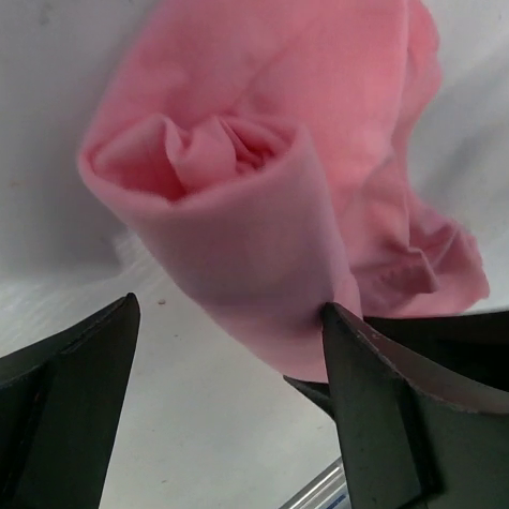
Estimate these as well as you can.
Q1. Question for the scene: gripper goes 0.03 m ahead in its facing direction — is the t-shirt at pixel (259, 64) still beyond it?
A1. Yes.

